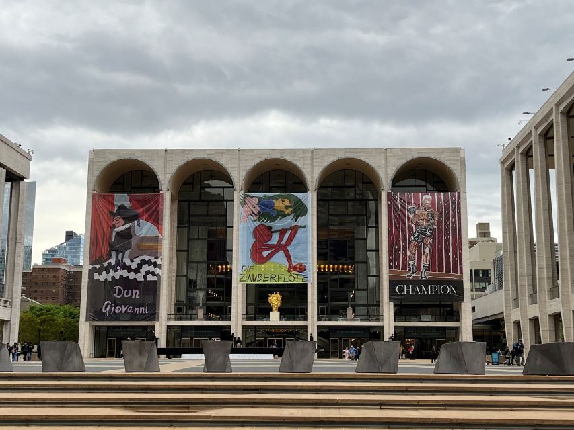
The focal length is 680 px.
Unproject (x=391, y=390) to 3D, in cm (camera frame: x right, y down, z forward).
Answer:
(238, 399, 1543)

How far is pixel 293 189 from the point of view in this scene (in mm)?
65188

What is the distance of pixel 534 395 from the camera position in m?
15.6

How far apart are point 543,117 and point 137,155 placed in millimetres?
34310

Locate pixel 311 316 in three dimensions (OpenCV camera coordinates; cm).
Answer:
(213, 866, 5825)

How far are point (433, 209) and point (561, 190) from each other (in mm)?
13841

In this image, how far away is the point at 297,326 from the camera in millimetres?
60406

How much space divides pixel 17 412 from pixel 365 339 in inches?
1927

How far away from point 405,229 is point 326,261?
8.78 m

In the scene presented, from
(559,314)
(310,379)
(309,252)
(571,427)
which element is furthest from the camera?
(309,252)

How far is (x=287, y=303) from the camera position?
207ft

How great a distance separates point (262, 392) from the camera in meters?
15.6

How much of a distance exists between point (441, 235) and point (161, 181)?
81.9ft

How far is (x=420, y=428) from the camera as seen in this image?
12.1 m

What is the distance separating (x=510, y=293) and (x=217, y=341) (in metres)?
47.0

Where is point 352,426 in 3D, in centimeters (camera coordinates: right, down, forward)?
(117, 380, 1221)

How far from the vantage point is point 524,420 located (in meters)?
12.0

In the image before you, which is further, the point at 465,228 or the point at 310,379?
the point at 465,228

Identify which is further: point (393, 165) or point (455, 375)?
point (393, 165)

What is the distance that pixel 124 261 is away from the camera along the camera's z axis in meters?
58.8

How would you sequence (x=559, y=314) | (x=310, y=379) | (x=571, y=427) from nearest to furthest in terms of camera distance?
(x=571, y=427) < (x=310, y=379) < (x=559, y=314)

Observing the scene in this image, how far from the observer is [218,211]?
64688 millimetres

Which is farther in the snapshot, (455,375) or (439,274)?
(439,274)
